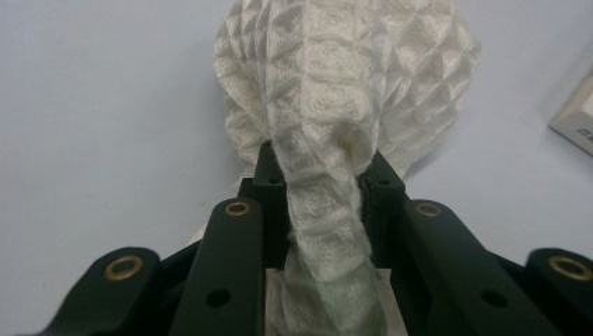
Operator: Depth reading at the surface at (386, 118)? I need it in centimetres. Just the number.
Robot: 9.8
Operator: i need the depth for the surface at (319, 102)
I need it in centimetres. Just the number.
Robot: 7.3
Operator: Is the surface at (355, 140) at a shallower depth than the surface at (116, 122)?
Robot: yes
Operator: Estimate how far from the lens the surface at (183, 62) is. I need it in centimetres. Just the number.
Robot: 15.2
Operator: If I'm looking through this camera, how far away is the surface at (105, 240)? I need it in centimetres. Just the number.
Robot: 12.5
